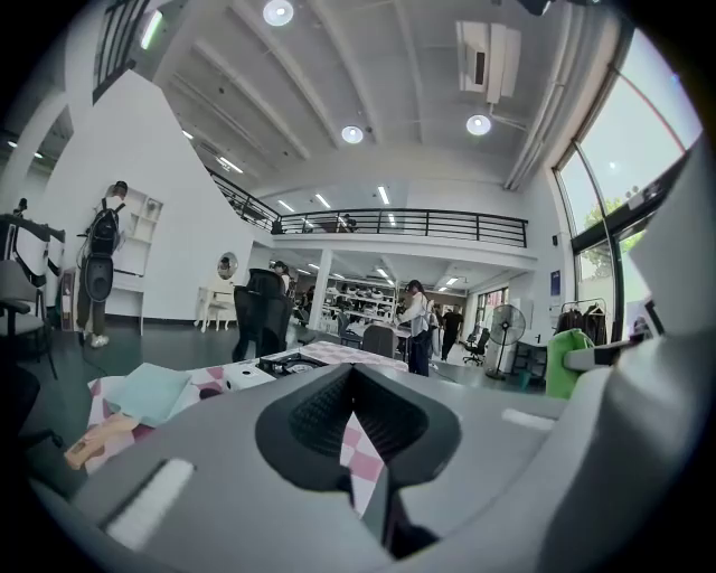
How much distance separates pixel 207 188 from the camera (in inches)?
85.98

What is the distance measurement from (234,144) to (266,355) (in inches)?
293.10

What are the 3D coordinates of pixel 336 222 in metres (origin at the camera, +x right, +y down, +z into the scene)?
(-0.530, -1.914, 5.056)

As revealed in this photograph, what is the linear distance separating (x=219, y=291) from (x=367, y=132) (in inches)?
228.66

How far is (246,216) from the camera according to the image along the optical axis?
4.77 metres

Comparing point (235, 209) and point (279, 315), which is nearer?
point (279, 315)

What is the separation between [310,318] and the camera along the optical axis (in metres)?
4.65

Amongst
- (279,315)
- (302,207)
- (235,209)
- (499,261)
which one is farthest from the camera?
(302,207)

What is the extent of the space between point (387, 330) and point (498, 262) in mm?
3066

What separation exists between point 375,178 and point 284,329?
5.28 m

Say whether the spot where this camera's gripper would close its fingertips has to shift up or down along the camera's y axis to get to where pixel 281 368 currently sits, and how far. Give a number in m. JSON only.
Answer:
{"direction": "down", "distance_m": 0.199}

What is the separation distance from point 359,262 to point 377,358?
5.15 m

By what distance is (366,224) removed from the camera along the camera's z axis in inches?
194.38

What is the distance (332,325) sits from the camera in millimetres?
4937

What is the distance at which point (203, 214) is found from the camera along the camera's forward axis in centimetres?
224.4

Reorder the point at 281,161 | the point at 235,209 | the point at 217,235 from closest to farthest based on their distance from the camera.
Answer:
1. the point at 217,235
2. the point at 235,209
3. the point at 281,161

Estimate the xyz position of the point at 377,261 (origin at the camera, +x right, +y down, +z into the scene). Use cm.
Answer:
(84.2, -76.6, 574.4)

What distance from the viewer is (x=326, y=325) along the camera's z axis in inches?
195.84

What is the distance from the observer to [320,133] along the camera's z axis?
4.39 meters

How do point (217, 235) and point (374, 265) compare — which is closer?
point (217, 235)

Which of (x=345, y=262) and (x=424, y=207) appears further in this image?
(x=345, y=262)

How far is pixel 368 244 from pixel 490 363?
430.4 cm

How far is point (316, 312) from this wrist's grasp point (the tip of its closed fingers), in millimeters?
4674

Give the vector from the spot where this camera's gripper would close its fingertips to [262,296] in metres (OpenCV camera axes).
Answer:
(-0.623, 0.032, 0.948)

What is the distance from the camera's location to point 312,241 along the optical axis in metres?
4.90

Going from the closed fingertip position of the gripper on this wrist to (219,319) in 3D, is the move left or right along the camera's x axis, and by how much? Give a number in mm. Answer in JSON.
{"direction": "left", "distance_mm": 2521}

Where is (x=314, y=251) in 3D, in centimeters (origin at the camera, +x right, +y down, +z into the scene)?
(-121.7, -102.5, 522.6)
